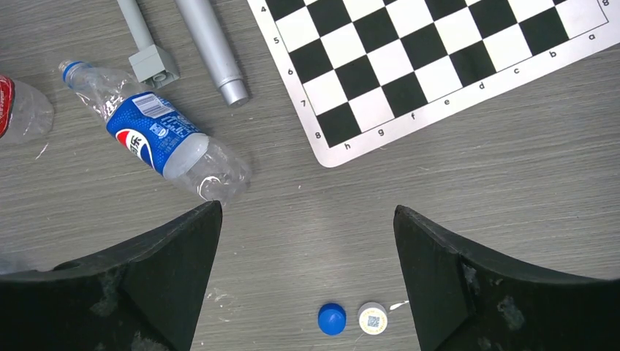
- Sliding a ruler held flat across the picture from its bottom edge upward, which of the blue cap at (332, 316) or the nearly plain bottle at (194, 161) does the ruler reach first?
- the blue cap
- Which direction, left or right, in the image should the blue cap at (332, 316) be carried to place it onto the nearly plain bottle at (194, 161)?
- left
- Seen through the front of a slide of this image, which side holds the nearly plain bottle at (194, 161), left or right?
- left
